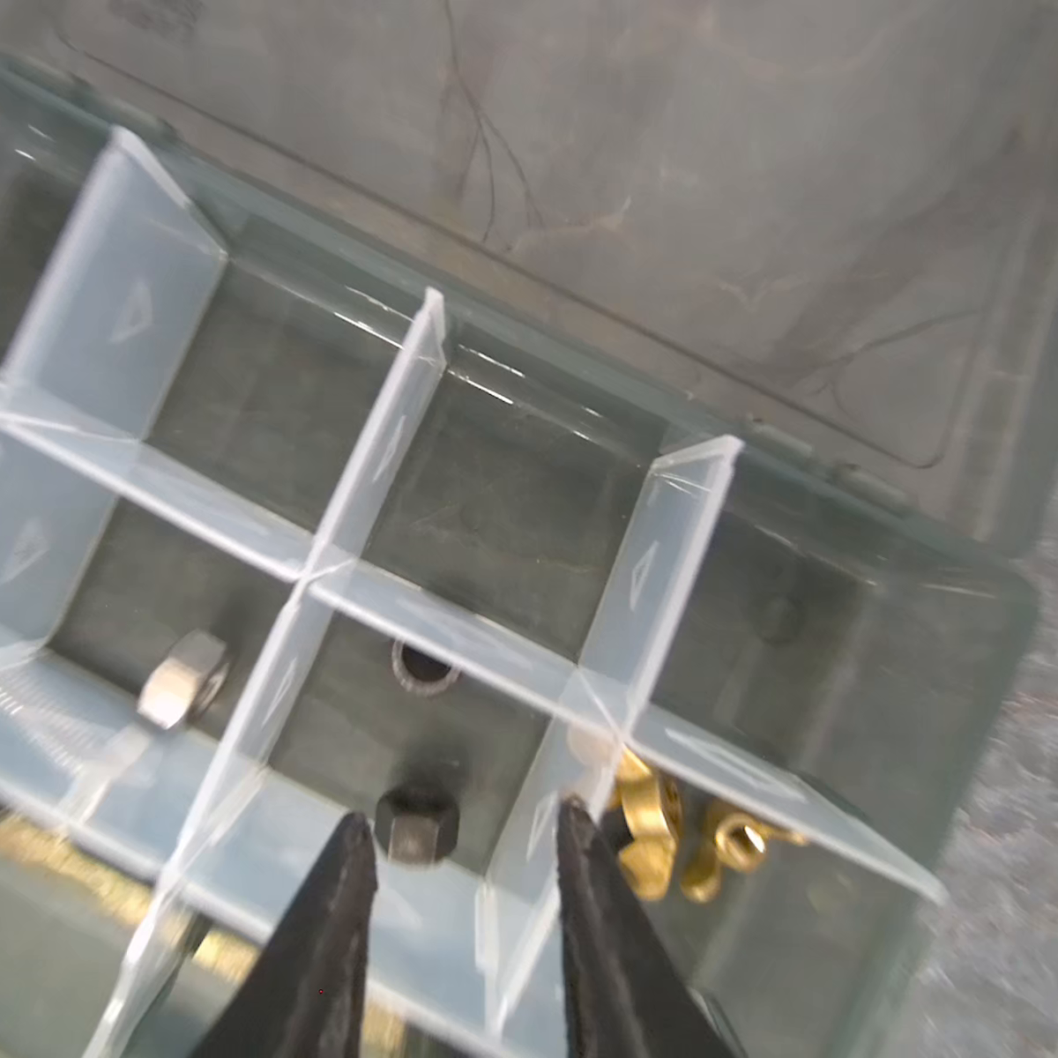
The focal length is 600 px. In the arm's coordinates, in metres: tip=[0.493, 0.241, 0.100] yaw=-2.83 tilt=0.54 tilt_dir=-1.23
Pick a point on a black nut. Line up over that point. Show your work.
Black nut: at (416, 823)
Spot straight below the gripper: (468, 725)
Gap right in the image ≈ -0.014 m
Gap up in the image ≈ -0.020 m
Image right, in the arm's axes = (cos(yaw), sin(yaw)) = (cos(-2.83), sin(-2.83)) = (-0.952, -0.307)
Image up, in the arm's axes = (-sin(yaw), cos(yaw)) = (0.307, -0.952)
Move = gap right × image right + gap up × image up = -0.014 × (-0.952, -0.307) + (-0.020) × (0.307, -0.952) = (0.007, 0.023) m
New position = tip + move = (0.493, 0.241) + (0.007, 0.023) = (0.500, 0.264) m
Length of the move = √(0.007² + 0.023²) = 0.024 m
Lined up to begin with (within 0.02 m)? 0.024 ≥ 0.02, so no
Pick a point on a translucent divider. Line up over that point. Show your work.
Translucent divider: at (654, 567)
Spot straight below the gripper: (468, 725)
Gap right in the image ≈ 0.042 m
Gap up in the image ≈ 0.043 m
Image right, in the arm's axes = (cos(yaw), sin(yaw)) = (cos(-2.83), sin(-2.83)) = (-0.952, -0.307)
Image up, in the arm's axes = (-sin(yaw), cos(yaw)) = (0.307, -0.952)
Move = gap right × image right + gap up × image up = 0.042 × (-0.952, -0.307) + 0.043 × (0.307, -0.952) = (-0.027, -0.054) m
New position = tip + move = (0.493, 0.241) + (-0.027, -0.054) = (0.466, 0.187) m
Length of the move = √((-0.027)² + (-0.054)²) = 0.060 m
Lined up to begin with (within 0.02 m)? 0.060 ≥ 0.02, so no
